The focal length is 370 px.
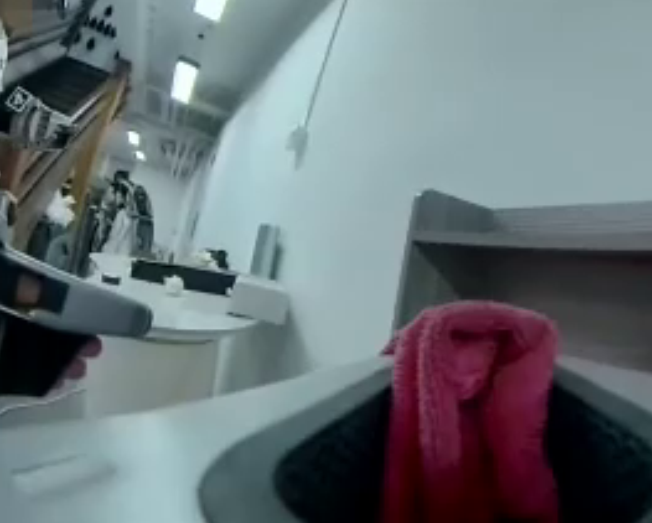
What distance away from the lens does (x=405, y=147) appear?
72.4cm

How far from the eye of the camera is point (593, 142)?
0.341m

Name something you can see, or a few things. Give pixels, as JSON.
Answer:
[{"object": "cloth", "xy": [462, 492]}]

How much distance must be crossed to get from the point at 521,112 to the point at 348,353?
0.570 m

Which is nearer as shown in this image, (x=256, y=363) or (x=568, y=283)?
(x=568, y=283)

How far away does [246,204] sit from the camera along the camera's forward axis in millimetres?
1961

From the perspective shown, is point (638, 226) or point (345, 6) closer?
point (638, 226)

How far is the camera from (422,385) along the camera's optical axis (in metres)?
0.095

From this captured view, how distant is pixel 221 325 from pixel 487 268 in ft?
1.983

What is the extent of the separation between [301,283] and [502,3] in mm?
852

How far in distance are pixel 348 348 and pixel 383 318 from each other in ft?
0.439

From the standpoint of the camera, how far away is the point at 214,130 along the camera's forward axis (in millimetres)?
4253

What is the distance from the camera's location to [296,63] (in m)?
1.852

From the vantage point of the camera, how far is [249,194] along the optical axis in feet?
6.460

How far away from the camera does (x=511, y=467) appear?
0.283 ft

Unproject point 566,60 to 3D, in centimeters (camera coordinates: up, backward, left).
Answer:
(26.9, -38.4, -31.3)

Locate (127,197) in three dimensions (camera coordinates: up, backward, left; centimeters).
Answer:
(56.9, -395.8, 205.7)

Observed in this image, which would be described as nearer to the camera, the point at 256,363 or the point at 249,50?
the point at 256,363
